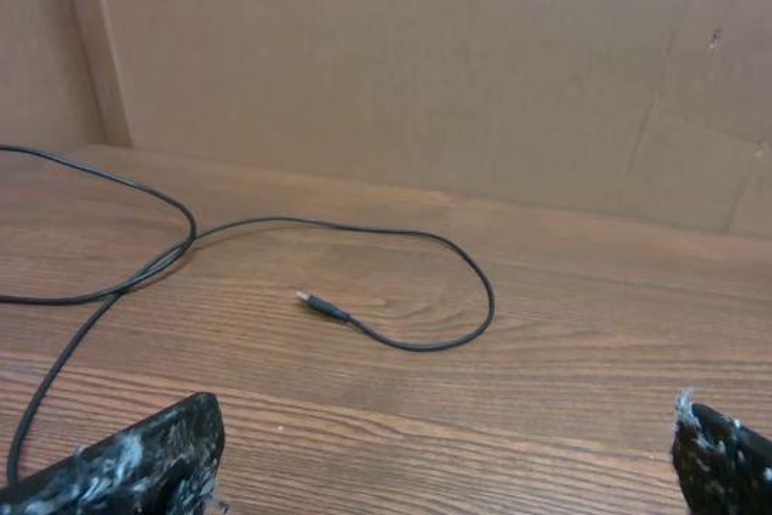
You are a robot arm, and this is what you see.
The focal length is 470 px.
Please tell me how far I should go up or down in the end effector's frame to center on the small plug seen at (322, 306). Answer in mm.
128 down
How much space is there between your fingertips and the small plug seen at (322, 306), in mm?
299
